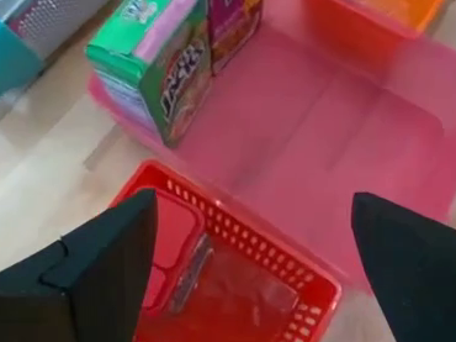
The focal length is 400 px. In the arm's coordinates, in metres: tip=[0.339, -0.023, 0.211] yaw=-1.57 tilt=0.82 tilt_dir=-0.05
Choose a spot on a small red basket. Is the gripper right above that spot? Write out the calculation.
Small red basket: pixel (228, 280)
Where the gripper would land: (220, 289)
Offset right in the picture: about 0.006 m
Offset up in the picture: about 0.007 m
Picture right, in the arm's axes = (cos(yaw), sin(yaw)) = (cos(-1.57), sin(-1.57)) = (0.001, -1.000)
Picture up, in the arm's axes = (-sin(yaw), cos(yaw)) = (1.000, 0.001)
Move = offset right * picture right + offset up * picture up = 0.006 * (0.001, -1.000) + 0.007 * (1.000, 0.001) = (0.007, -0.006) m
Target = tip + move = (0.339, -0.023) + (0.007, -0.006) = (0.346, -0.029) m
Distance to move = sqrt(0.007^2 + (-0.006)^2) = 0.009 m
Lined up (within 0.02 m)? 0.009 < 0.02, so yes
